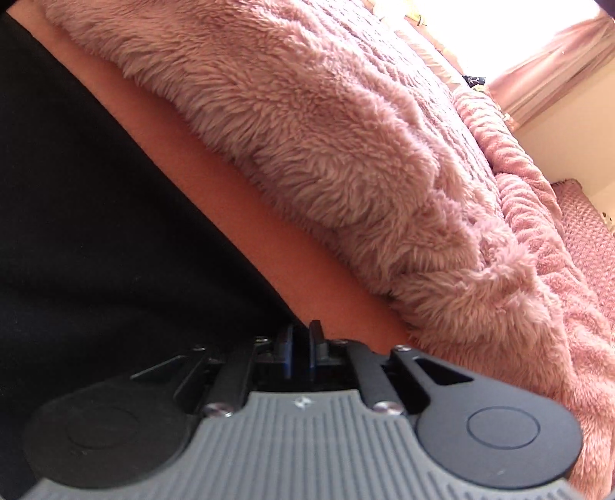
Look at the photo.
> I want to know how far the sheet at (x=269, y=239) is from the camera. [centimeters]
16.5
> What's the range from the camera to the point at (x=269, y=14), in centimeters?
12.3
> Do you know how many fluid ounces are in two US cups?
Two US cups hold 16 US fluid ounces.
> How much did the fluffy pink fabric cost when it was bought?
I can't tell what it cost just from looking at it.
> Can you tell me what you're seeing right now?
I see a smooth black cloth lying on a reddish-pink surface next to fluffy pink fabric, with the dark tips of my gripper at the bottom.
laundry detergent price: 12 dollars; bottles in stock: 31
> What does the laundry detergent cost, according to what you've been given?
The laundry detergent costs 12 dollars.
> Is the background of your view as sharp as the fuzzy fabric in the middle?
No, the far background looks softer and is partly washed out by bright light.
